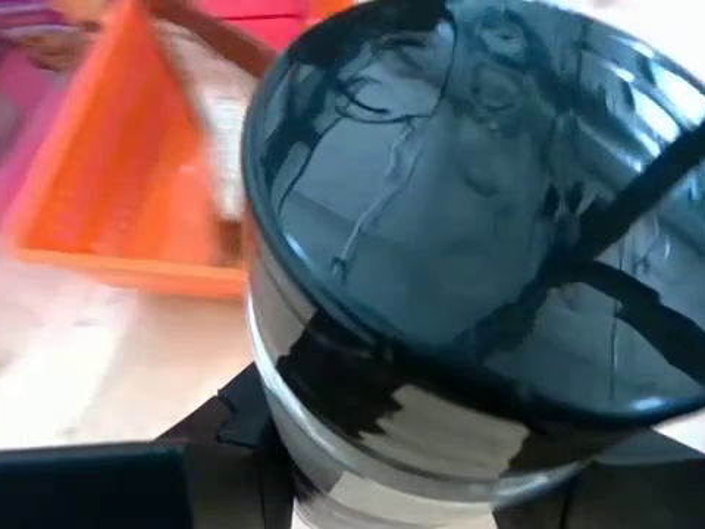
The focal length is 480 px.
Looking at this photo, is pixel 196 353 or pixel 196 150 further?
pixel 196 150

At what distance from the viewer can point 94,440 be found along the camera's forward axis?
19.6cm

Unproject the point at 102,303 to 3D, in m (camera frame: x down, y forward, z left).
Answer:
(0.019, 0.227, 0.122)

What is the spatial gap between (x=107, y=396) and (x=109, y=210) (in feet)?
0.286

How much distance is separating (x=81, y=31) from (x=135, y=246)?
0.137 m

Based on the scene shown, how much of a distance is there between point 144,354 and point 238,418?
0.166 m

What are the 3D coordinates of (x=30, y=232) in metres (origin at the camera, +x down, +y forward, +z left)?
(-0.012, 0.179, 0.125)

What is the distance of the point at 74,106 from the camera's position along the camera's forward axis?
0.206m

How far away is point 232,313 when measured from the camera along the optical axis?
0.218 m

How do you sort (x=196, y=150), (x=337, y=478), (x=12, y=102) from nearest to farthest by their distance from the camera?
(x=337, y=478) → (x=196, y=150) → (x=12, y=102)

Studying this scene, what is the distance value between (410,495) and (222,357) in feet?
0.510

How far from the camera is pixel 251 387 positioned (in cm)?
7.7

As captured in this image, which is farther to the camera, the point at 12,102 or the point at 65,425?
the point at 12,102

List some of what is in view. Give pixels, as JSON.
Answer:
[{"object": "dark lid", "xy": [510, 206]}]

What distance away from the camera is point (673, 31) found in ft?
0.903

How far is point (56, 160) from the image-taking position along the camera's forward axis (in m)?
0.194

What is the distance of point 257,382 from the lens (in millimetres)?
78

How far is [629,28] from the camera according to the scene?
0.917 feet
